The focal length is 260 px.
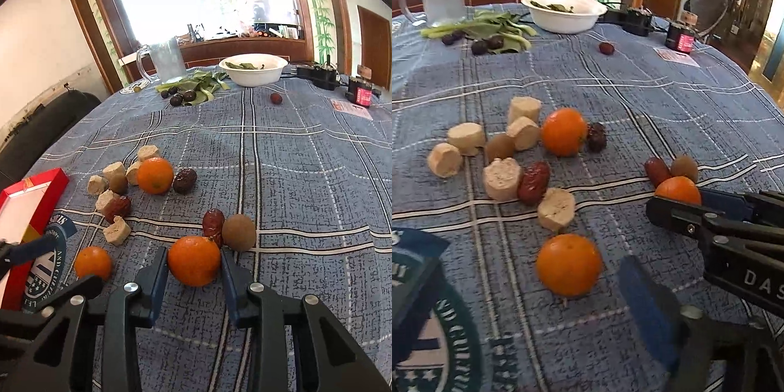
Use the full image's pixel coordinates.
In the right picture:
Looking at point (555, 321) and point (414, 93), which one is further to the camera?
point (414, 93)

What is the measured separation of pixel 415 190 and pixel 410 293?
0.357 feet

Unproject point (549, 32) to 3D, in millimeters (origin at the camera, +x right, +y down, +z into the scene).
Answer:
(-52, -282, 379)

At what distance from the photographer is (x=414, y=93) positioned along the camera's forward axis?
21.6 cm

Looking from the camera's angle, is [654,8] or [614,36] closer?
[614,36]

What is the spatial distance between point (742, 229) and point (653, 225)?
7.6 centimetres

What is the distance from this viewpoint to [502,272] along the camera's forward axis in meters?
0.131

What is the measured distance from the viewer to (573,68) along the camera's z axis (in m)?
0.293

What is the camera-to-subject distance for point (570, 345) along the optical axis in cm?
11.5

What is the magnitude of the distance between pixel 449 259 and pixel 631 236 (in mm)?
111

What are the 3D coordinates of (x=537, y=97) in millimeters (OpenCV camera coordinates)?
(-46, -97, 237)

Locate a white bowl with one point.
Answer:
[564, 20]

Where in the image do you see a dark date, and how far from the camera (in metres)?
(596, 136), 0.197 metres

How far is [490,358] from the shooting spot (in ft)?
0.334

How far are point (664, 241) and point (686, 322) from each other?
0.096 m

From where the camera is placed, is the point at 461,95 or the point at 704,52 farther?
the point at 704,52

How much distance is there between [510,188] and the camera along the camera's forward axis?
15.1 centimetres

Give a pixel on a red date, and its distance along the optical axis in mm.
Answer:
(534, 181), 155 mm

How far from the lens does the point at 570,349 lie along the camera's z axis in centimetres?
11.4

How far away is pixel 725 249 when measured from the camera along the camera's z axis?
0.087 metres
